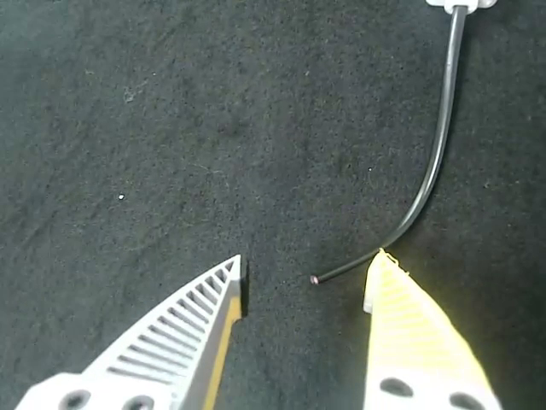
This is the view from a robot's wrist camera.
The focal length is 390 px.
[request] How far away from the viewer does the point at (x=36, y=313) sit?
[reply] 18.2 cm.
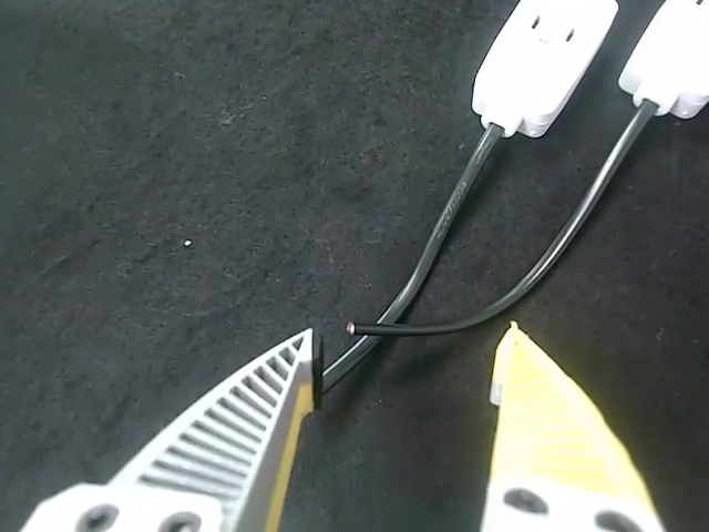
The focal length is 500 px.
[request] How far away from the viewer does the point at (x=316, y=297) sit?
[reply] 16.8 cm.
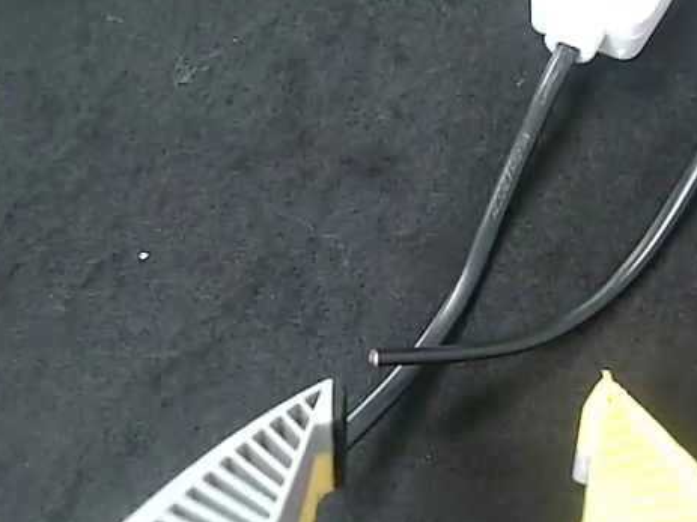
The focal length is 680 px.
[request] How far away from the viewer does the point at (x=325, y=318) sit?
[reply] 16.1 cm.
